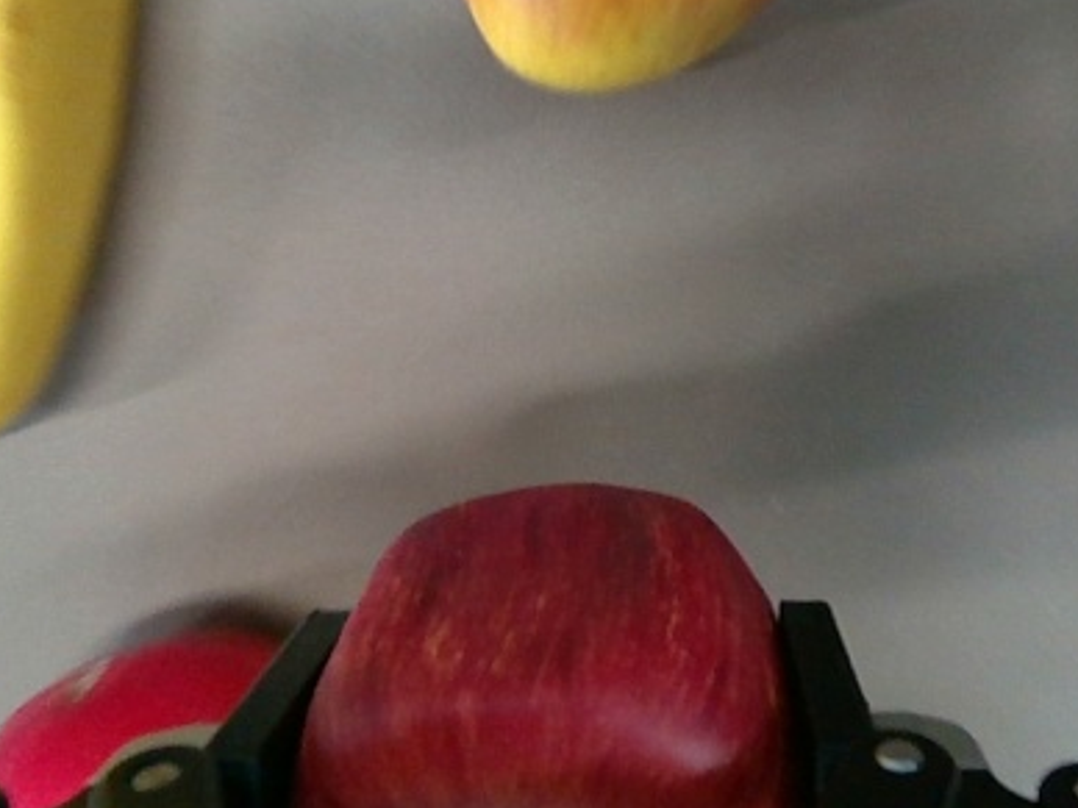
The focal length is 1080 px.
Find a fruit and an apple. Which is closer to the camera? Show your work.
Fruit: at (551, 709), depth ≈ 11.5 cm
Apple: at (173, 687), depth ≈ 20.4 cm
Comparison: 11.5 < 20.4
Closer: fruit
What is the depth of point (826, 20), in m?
0.175
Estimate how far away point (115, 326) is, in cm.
20.8
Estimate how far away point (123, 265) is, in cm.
20.2
